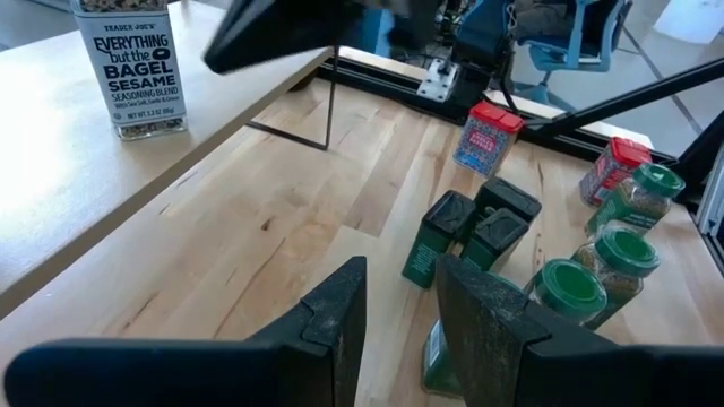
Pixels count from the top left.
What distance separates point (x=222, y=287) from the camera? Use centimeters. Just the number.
32.8
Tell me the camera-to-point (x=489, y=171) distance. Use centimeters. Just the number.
51.5
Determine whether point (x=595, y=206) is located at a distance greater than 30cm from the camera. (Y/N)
Y
